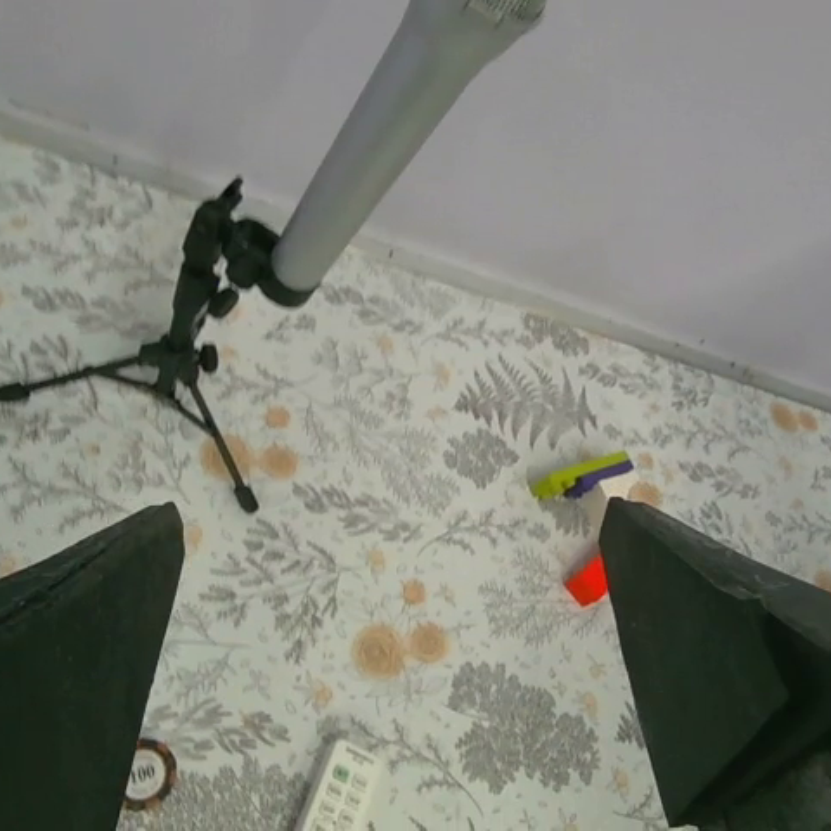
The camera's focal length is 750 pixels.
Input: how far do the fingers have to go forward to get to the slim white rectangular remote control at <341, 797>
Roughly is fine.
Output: The slim white rectangular remote control at <341, 797> is 4 cm ahead.
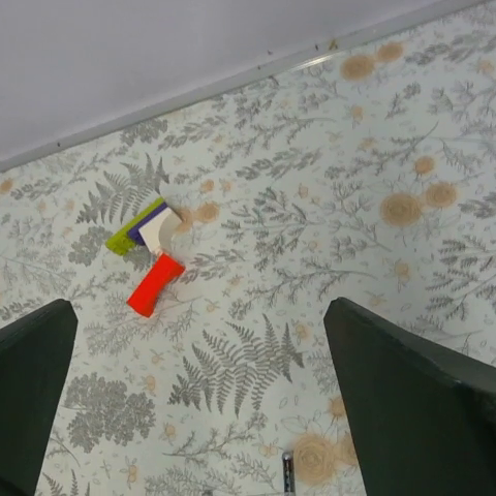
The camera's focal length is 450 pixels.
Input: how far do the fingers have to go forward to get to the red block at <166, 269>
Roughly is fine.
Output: The red block at <166, 269> is 24 cm ahead.
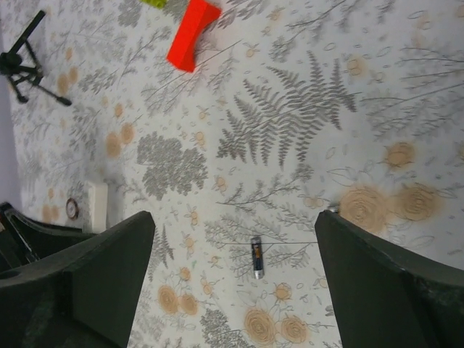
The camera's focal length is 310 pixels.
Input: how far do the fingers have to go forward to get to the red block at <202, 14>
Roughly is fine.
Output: The red block at <202, 14> is 25 cm ahead.
